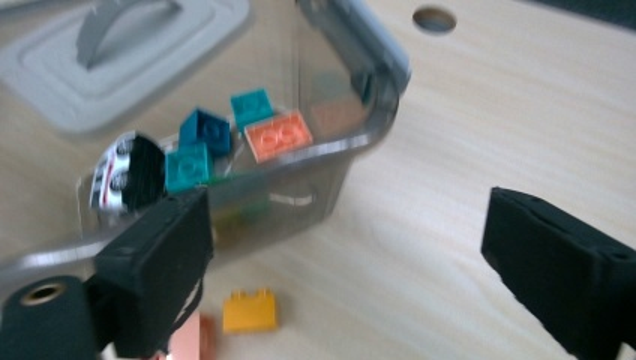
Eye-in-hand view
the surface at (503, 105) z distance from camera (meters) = 0.311
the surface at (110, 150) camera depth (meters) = 0.236
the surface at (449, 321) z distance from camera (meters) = 0.222
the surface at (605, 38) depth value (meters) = 0.355
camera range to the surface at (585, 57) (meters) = 0.341
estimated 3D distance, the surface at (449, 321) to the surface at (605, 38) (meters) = 0.363
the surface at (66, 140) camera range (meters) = 0.292
